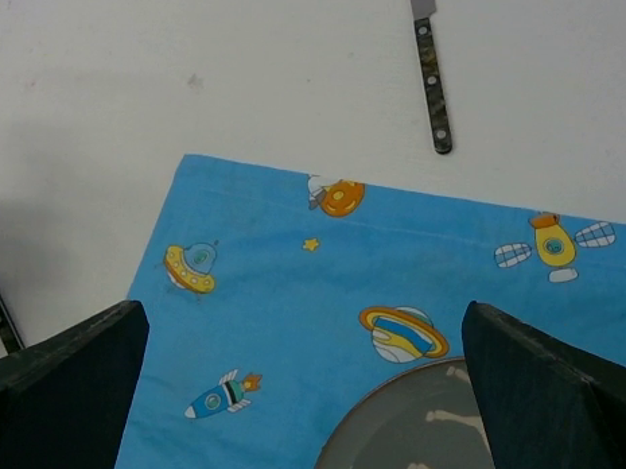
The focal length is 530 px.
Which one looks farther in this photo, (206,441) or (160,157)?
(160,157)

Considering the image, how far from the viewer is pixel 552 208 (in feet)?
1.119

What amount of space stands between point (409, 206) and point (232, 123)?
0.167m

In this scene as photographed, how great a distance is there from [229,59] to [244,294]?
0.212 metres

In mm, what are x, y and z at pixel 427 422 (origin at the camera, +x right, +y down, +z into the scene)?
(67, 109, 309)

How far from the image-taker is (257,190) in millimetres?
408

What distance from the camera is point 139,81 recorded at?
19.05 inches

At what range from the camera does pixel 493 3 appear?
402 millimetres

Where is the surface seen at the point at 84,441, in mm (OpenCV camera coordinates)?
(-47, 43, 107)

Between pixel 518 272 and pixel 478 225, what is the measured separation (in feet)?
0.130

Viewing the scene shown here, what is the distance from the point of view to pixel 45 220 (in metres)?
0.463

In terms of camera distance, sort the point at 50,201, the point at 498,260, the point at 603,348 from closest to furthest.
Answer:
the point at 603,348, the point at 498,260, the point at 50,201

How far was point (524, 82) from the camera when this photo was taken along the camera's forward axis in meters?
0.374

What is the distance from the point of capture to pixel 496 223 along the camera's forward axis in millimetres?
346

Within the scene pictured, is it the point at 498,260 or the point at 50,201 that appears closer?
the point at 498,260

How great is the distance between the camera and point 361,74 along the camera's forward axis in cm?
41.6

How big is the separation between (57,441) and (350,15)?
41.3 cm

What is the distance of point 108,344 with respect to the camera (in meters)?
0.121

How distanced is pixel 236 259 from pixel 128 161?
14.7 cm

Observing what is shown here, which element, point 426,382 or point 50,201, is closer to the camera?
point 426,382

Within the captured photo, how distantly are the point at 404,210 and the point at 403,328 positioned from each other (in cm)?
8.1

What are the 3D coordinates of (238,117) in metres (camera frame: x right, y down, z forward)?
(-0.061, -0.096, 0.437)

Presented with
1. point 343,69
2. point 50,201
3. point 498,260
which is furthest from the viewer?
point 50,201
